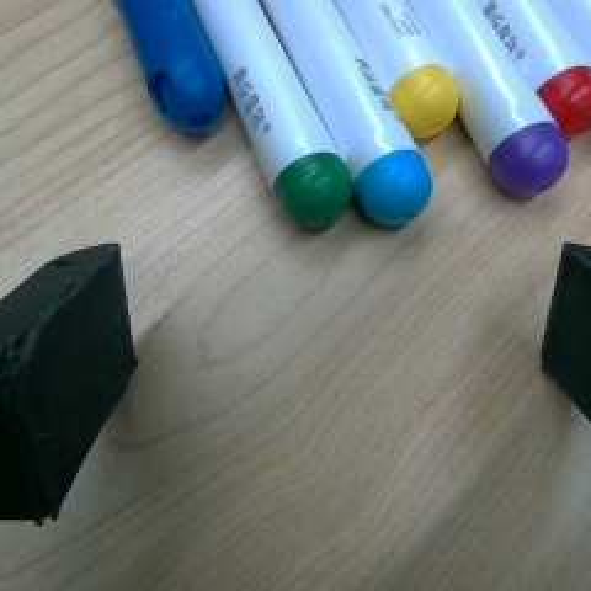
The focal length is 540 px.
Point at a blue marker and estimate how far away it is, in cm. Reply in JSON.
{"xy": [168, 40], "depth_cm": 11.4}
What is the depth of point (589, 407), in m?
0.082
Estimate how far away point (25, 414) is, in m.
0.061
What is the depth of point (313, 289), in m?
0.107
